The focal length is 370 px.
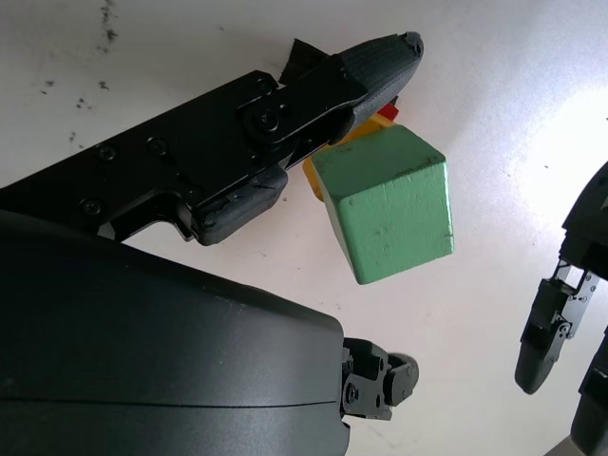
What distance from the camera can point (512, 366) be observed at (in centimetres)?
50.1

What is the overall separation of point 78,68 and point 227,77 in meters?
0.090

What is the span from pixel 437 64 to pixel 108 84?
22.4cm

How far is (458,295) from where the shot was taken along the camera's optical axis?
0.406m

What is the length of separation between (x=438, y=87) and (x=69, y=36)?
9.66 inches

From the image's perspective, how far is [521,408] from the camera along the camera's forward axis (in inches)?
22.50

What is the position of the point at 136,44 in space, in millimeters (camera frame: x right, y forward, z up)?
(-108, 227, 114)

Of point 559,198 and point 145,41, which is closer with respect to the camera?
point 145,41

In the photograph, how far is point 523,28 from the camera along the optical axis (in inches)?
10.49

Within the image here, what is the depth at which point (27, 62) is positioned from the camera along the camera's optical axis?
222 mm

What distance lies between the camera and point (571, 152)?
330 mm

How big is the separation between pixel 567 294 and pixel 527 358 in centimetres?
5.5

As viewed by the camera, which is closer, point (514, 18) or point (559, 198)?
point (514, 18)

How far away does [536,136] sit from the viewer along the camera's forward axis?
315mm

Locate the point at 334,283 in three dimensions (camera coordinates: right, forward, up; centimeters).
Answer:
(2.2, 36.4, -5.3)

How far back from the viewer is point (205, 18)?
228 mm

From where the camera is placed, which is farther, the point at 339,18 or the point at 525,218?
the point at 525,218
